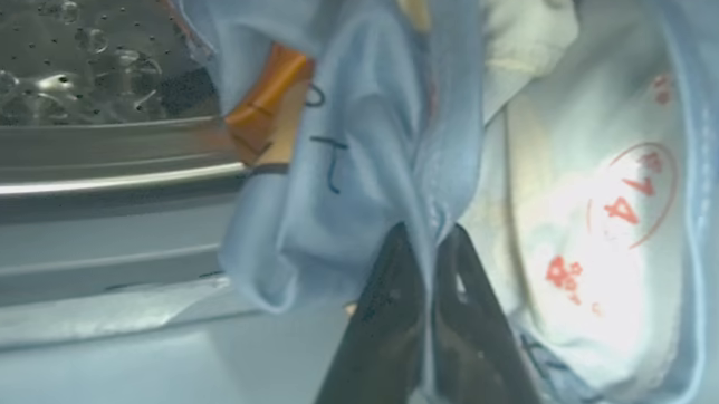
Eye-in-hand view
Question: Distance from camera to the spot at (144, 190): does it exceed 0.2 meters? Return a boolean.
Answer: False

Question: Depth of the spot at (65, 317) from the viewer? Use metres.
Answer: 0.142

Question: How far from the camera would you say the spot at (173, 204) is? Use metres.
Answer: 0.141

